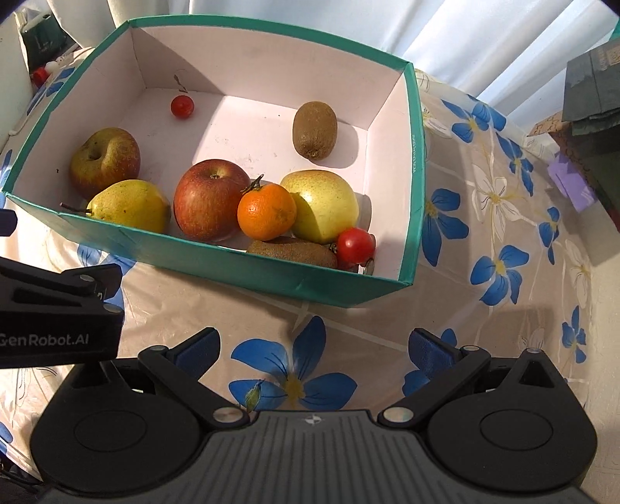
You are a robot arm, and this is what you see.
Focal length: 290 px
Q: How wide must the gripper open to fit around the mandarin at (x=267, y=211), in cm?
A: My estimate is 4.0 cm.
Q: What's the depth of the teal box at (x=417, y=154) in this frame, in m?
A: 0.178 m, roughly.
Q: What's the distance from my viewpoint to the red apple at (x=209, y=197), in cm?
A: That's 18.7 cm.
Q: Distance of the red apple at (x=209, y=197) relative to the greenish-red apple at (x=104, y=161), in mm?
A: Just about 102 mm.
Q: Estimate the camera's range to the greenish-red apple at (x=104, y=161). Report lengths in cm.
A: It's 17.6 cm away.
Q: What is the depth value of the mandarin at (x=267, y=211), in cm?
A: Its depth is about 18.1 cm.
